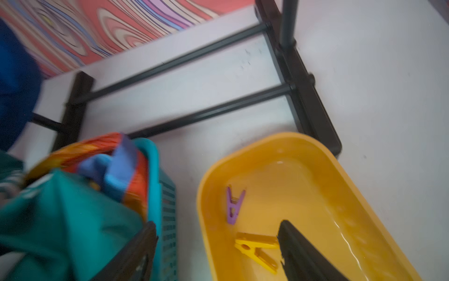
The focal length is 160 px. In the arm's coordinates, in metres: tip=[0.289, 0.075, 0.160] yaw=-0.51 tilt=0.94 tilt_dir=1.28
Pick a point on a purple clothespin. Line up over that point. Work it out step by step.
Purple clothespin: pixel (234, 207)
Going straight down, the gripper lands at: (247, 224)
Gap right in the image ≈ -0.019 m
Gap up in the image ≈ 0.023 m
Image right, in the arm's axes = (cos(yaw), sin(yaw)) = (cos(-0.51), sin(-0.51)) = (0.873, -0.488)
Image up, in the arm's axes = (-sin(yaw), cos(yaw)) = (0.488, 0.873)
Move = gap right · image right + gap up · image up = -0.019 · (0.873, -0.488) + 0.023 · (0.488, 0.873) = (-0.005, 0.029) m
Goal = tip + move = (0.289, 0.075) + (-0.005, 0.029) = (0.284, 0.104) m
Distance to move = √((-0.005)² + 0.029²) = 0.029 m
Already lined up (within 0.02 m)? 0.029 ≥ 0.02, so no
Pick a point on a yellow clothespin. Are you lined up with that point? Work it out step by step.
Yellow clothespin: pixel (257, 250)
Going straight down, the gripper lands at: (247, 224)
Gap right in the image ≈ 0.012 m
Gap up in the image ≈ -0.029 m
Image right, in the arm's axes = (cos(yaw), sin(yaw)) = (cos(-0.51), sin(-0.51)) = (0.873, -0.488)
Image up, in the arm's axes = (-sin(yaw), cos(yaw)) = (0.488, 0.873)
Move = gap right · image right + gap up · image up = 0.012 · (0.873, -0.488) + (-0.029) · (0.488, 0.873) = (-0.004, -0.031) m
Goal = tip + move = (0.289, 0.075) + (-0.004, -0.031) = (0.285, 0.044) m
Distance to move = √((-0.004)² + (-0.031)²) = 0.031 m
Lined up (within 0.02 m)? 0.031 ≥ 0.02, so no
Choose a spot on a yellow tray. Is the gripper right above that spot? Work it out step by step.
Yellow tray: pixel (340, 184)
Going straight down, the gripper lands at: (247, 224)
Gap right in the image ≈ 0.111 m
Gap up in the image ≈ 0.041 m
Image right, in the arm's axes = (cos(yaw), sin(yaw)) = (cos(-0.51), sin(-0.51)) = (0.873, -0.488)
Image up, in the arm's axes = (-sin(yaw), cos(yaw)) = (0.488, 0.873)
Move = gap right · image right + gap up · image up = 0.111 · (0.873, -0.488) + 0.041 · (0.488, 0.873) = (0.117, -0.018) m
Goal = tip + move = (0.289, 0.075) + (0.117, -0.018) = (0.406, 0.057) m
Distance to move = √(0.117² + (-0.018)²) = 0.118 m
Lined up (within 0.02 m)? 0.118 ≥ 0.02, so no
